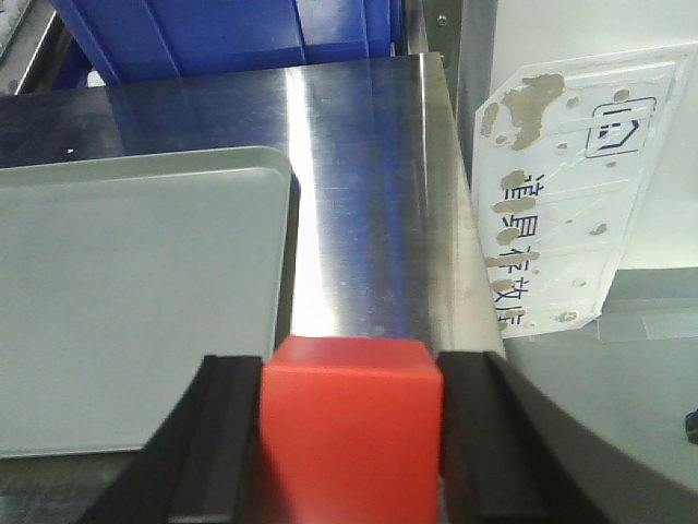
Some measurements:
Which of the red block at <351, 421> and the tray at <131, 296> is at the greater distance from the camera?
The tray sits farther back.
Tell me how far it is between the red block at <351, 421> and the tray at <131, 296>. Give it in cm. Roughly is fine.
About 31 cm apart.
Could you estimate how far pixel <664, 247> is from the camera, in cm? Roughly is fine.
Depth: 107 cm.
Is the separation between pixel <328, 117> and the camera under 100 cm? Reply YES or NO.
YES
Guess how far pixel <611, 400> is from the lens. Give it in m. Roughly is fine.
1.08 m.
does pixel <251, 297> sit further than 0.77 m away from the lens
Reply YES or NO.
NO
